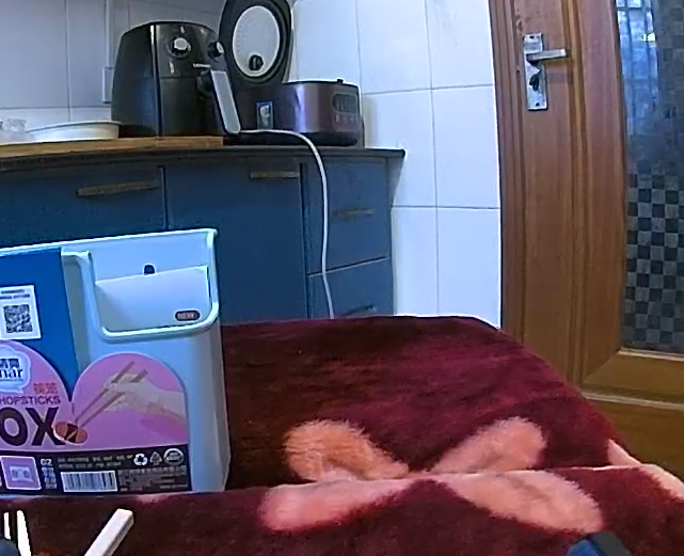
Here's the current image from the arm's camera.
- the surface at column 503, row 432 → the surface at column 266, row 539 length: 15.9 cm
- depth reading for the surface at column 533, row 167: 145.1 cm
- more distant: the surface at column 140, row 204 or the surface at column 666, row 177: the surface at column 666, row 177
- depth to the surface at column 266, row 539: 23.6 cm
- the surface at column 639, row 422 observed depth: 139.2 cm
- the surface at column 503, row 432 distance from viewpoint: 34.2 cm
